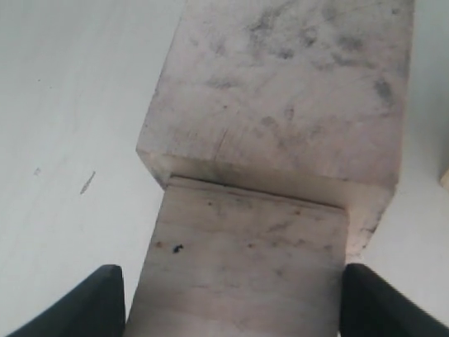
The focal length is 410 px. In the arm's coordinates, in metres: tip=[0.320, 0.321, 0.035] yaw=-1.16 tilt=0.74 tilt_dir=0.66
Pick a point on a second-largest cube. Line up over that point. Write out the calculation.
Second-largest cube: pixel (240, 306)
Going straight down, the gripper lands at: (236, 296)
Error right in the image ≈ 0.003 m
Error up in the image ≈ -0.003 m
Image right, in the arm's axes = (cos(yaw), sin(yaw)) = (cos(-1.16), sin(-1.16)) = (0.399, -0.917)
Image up, in the arm's axes = (-sin(yaw), cos(yaw)) = (0.917, 0.399)
Move = error right * image right + error up * image up = 0.003 * (0.399, -0.917) + (-0.003) * (0.917, 0.399) = (-0.002, -0.004) m
Goal = tip + move = (0.320, 0.321) + (-0.002, -0.004) = (0.318, 0.317) m
Distance to move = sqrt((-0.002)^2 + (-0.004)^2) = 0.004 m
Lined up before moving (within 0.02 m)? 0.004 < 0.02, so yes
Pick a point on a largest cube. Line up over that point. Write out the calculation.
Largest cube: pixel (290, 90)
Going straight down, the gripper lands at: (236, 296)
Error right in the image ≈ 0.019 m
Error up in the image ≈ 0.056 m
Image right, in the arm's axes = (cos(yaw), sin(yaw)) = (cos(-1.16), sin(-1.16)) = (0.399, -0.917)
Image up, in the arm's axes = (-sin(yaw), cos(yaw)) = (0.917, 0.399)
Move = error right * image right + error up * image up = 0.019 * (0.399, -0.917) + 0.056 * (0.917, 0.399) = (0.059, 0.005) m
Goal = tip + move = (0.320, 0.321) + (0.059, 0.005) = (0.379, 0.326) m
Distance to move = sqrt(0.059^2 + 0.005^2) = 0.059 m
Lined up before moving (within 0.02 m)? 0.059 >= 0.02, so no
